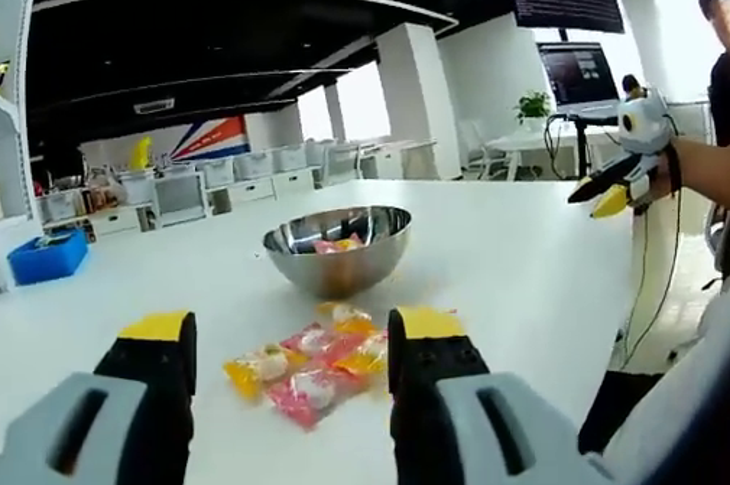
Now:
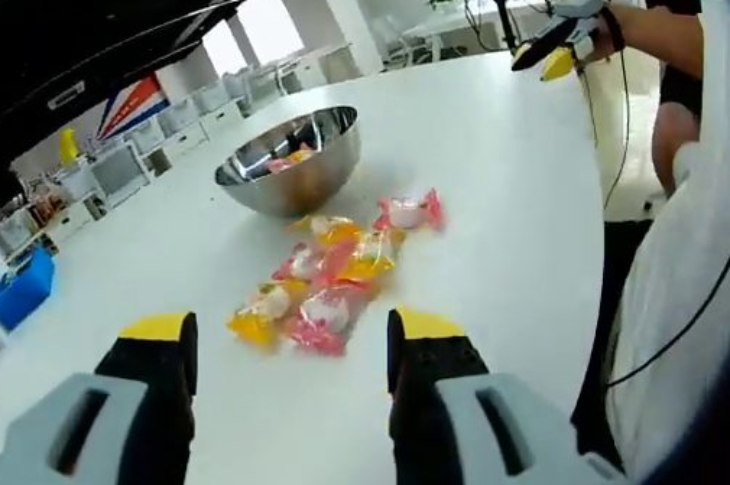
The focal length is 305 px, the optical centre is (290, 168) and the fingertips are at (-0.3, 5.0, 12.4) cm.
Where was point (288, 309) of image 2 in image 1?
[281, 375]
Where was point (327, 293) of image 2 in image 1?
[320, 373]
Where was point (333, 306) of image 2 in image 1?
[320, 386]
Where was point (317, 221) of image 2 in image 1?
[339, 309]
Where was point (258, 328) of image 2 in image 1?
[247, 381]
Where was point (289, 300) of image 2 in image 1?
[286, 368]
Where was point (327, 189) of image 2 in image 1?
[360, 283]
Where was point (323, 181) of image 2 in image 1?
[359, 274]
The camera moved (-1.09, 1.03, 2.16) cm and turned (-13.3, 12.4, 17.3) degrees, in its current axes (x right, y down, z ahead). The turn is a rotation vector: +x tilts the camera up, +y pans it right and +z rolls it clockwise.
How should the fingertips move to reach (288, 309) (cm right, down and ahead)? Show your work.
In image 1: (281, 375)
Lens distortion: too large to triangulate
Estimated depth ≈ 23.4 cm
Right of the camera ≈ -0.2 cm
Down from the camera ≈ 11.8 cm
Offset = (right, down, depth) - fingertips = (-0.2, 11.8, 23.4) - (-0.3, 5.0, 12.4) = (0.1, 6.8, 11.0) cm
Between the fingers? no
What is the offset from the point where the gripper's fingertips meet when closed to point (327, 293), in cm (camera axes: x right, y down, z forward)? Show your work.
In image 1: (320, 373)
Lens distortion: too large to triangulate
Estimated depth ≈ 21.6 cm
Right of the camera ≈ 2.8 cm
Down from the camera ≈ 9.5 cm
Offset = (right, down, depth) - fingertips = (2.8, 9.5, 21.6) - (-0.3, 5.0, 12.4) = (3.1, 4.5, 9.2) cm
Between the fingers? no
